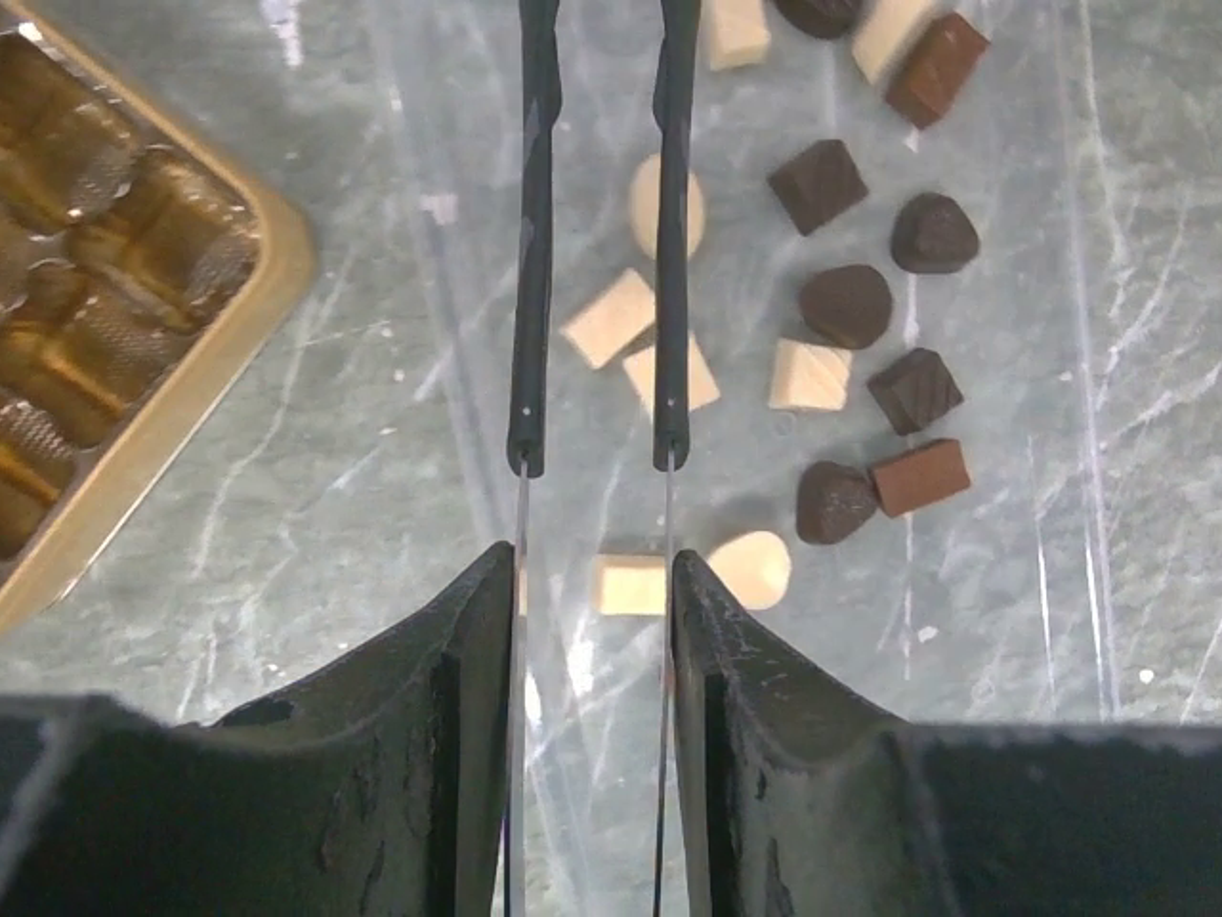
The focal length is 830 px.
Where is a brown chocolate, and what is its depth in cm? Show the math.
Location: (923, 476)
Edge pixels: (877, 493), (963, 460)
Apparent size = √((963 − 877)² + (493 − 460)²) = 92 px
True size ≈ 3.6 cm
Distance = focal length × true size / apparent size = 830 × 3.6 / 92 = 32.5 cm
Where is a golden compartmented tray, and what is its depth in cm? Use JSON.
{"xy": [69, 266], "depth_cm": 26.7}
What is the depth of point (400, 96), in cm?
28.5
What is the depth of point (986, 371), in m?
0.335
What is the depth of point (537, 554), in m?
0.318
